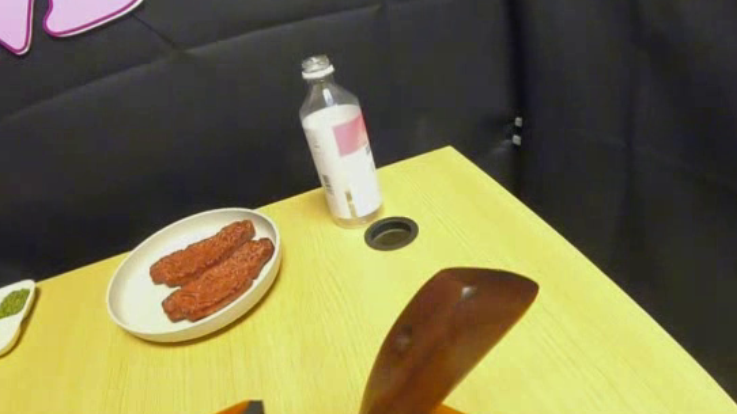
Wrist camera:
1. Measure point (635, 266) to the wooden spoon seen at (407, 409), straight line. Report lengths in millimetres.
Approx. 769 millimetres.
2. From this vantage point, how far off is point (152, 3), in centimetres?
Approx. 46.9 centimetres.
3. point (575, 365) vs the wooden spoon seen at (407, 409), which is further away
Point (575, 365).
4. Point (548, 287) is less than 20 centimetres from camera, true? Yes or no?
No.
